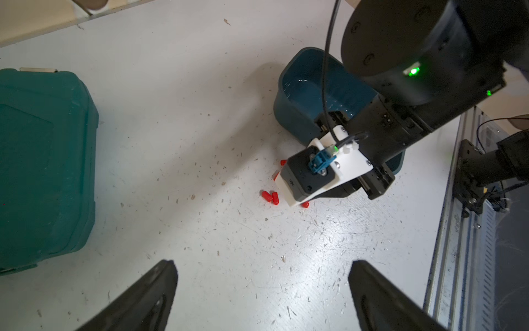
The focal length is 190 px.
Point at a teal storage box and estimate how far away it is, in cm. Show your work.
Pixel: (48, 112)
Opposite edges: (49, 72), (49, 257)
Size in the image = 257 - 72 = 185 px
Actual size ≈ 18.2 cm
Distance = focal length * actual size / size in the image = 190 * 18.2 / 185 = 18.7 cm
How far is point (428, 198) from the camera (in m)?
0.387
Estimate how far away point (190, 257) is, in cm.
22.8
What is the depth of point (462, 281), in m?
0.333
